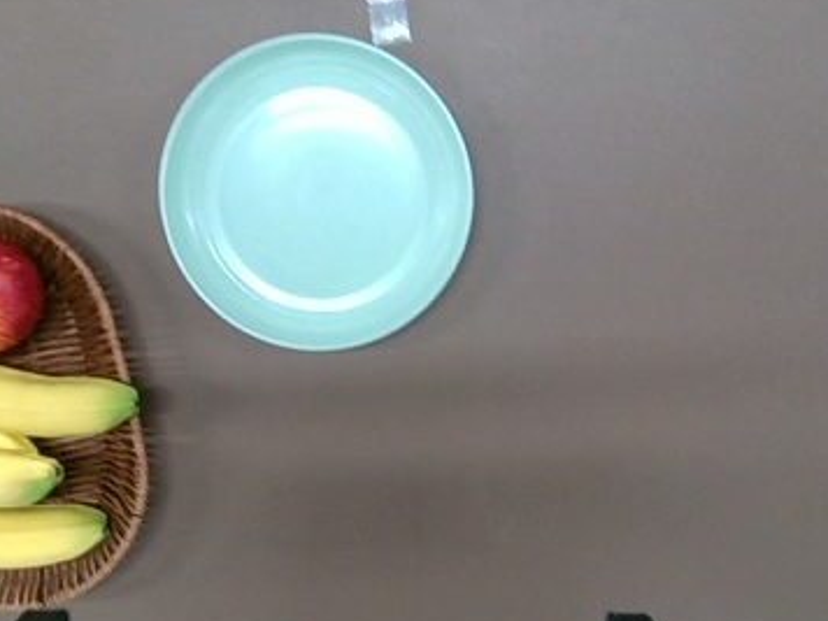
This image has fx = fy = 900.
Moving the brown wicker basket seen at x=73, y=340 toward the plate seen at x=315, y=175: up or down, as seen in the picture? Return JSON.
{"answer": "up"}
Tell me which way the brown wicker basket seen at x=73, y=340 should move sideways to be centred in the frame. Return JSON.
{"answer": "right"}
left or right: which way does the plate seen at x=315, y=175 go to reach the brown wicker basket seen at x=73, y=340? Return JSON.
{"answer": "left"}
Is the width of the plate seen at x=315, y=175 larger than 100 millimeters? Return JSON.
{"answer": true}
